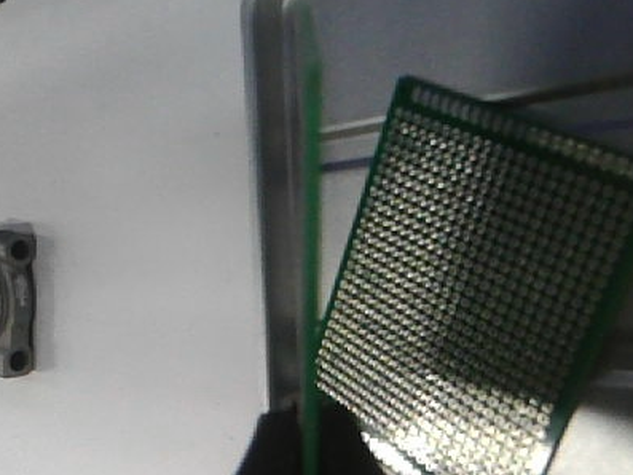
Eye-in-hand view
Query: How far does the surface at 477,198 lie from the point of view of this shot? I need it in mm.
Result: 156
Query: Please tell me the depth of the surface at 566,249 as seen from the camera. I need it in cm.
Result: 14.4
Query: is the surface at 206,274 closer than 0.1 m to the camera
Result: no
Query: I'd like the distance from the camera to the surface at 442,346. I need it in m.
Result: 0.162
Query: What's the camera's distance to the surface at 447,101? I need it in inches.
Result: 6.3
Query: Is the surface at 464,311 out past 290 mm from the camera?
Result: no
